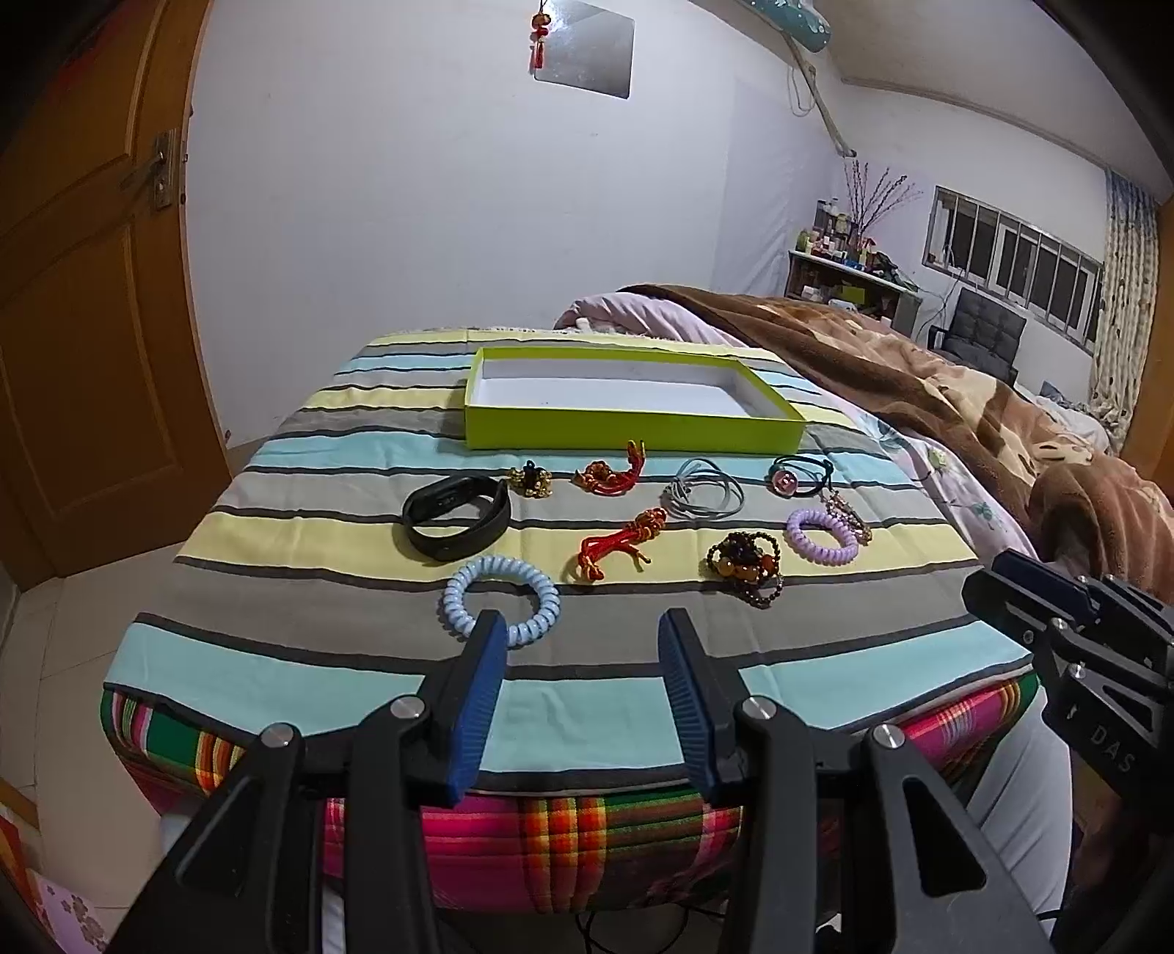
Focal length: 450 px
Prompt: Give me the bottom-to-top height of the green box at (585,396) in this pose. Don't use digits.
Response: three centimetres

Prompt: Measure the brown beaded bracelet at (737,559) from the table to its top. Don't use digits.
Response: two centimetres

